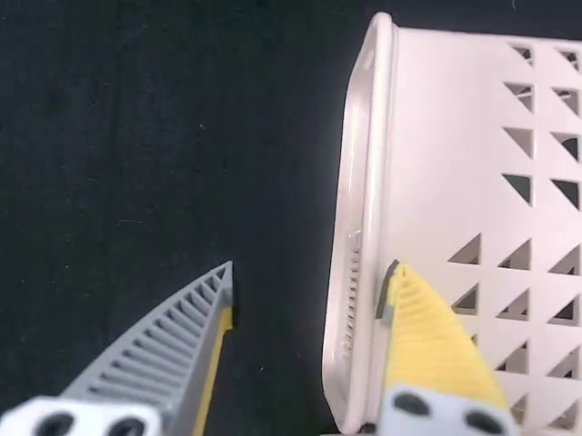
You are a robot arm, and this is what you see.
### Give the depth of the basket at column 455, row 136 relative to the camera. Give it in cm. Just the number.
15

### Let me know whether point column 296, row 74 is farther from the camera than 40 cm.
no

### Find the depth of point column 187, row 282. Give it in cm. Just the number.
20

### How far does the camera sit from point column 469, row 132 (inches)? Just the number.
6

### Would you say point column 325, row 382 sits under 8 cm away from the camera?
no

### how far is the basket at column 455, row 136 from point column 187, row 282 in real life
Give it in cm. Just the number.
14

